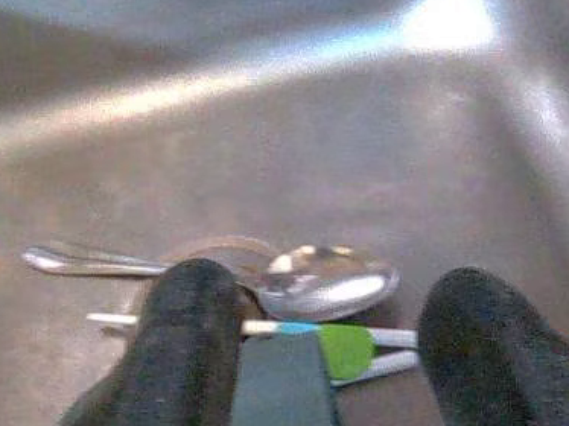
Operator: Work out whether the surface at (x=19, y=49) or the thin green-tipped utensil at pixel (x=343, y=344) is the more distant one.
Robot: The surface at (x=19, y=49)
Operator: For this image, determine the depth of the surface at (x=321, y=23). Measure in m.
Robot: ~0.327 metres
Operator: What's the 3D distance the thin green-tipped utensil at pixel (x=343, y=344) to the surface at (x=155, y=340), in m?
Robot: ~0.182 metres
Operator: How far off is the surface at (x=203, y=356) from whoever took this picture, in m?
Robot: ~0.072 metres
